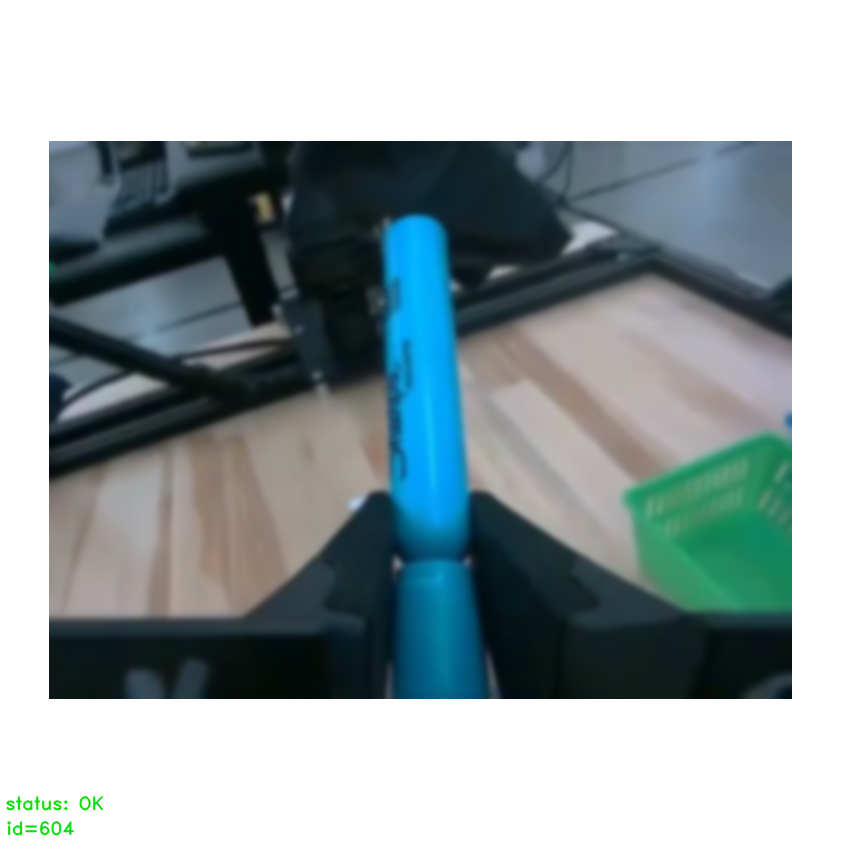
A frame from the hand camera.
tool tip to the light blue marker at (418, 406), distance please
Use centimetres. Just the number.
2
